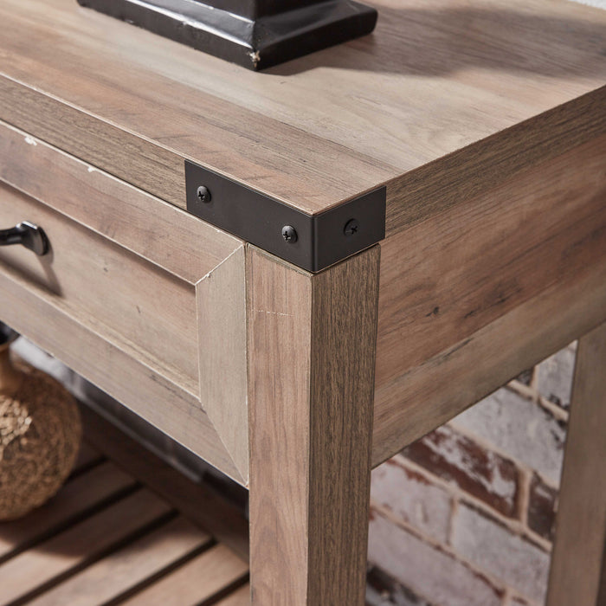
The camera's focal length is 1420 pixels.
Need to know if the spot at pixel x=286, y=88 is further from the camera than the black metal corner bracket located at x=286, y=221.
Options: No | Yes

Yes

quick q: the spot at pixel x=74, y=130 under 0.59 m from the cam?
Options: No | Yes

No

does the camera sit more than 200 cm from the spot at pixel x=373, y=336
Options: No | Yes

No

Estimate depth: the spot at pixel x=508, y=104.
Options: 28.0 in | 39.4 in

39.4 in

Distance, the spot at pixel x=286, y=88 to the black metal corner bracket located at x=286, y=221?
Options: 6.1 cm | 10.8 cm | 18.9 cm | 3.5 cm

18.9 cm

